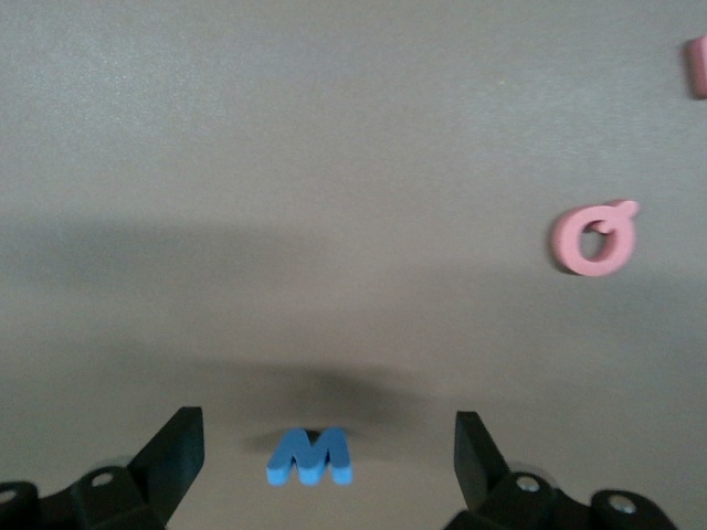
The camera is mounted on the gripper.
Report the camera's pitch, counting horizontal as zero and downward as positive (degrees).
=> 79
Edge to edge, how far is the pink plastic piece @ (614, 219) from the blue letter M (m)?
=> 0.128
